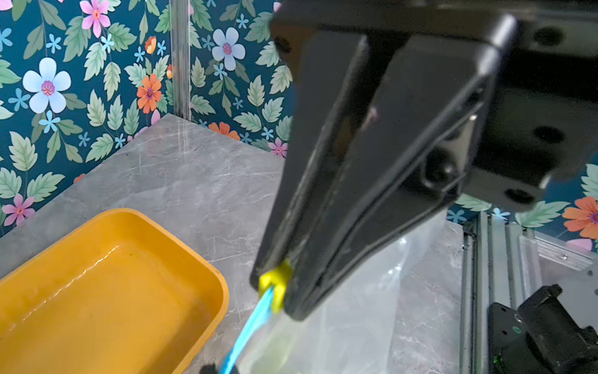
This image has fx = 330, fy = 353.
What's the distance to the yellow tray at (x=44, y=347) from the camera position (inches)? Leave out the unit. 14.2
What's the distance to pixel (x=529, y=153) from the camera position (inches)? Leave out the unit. 4.9
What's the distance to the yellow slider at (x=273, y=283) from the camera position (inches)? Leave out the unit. 4.1
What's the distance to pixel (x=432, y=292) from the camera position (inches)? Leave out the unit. 23.3
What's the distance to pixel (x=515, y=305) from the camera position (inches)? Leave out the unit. 23.5
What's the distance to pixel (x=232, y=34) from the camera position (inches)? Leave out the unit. 27.7
